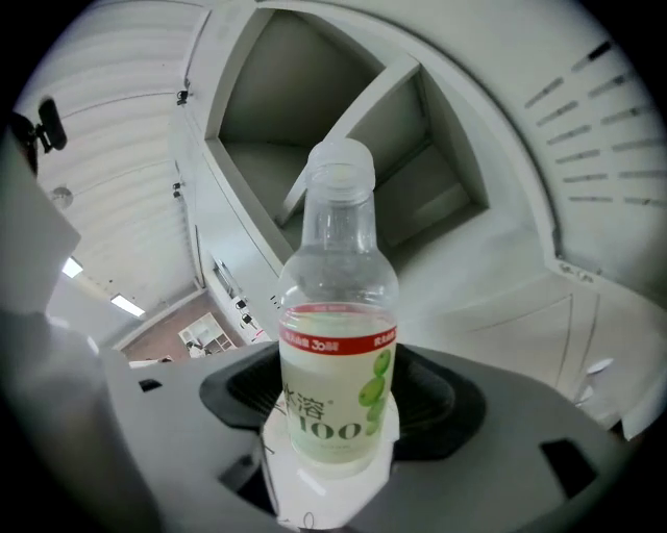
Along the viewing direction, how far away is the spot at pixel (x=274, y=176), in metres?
0.303
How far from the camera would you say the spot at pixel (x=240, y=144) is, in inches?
10.7
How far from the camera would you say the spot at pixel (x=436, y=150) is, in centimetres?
32.3
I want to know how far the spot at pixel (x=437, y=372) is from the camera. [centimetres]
4.7
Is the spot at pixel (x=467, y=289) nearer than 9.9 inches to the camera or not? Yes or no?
yes
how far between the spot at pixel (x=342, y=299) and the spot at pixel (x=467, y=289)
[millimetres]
133
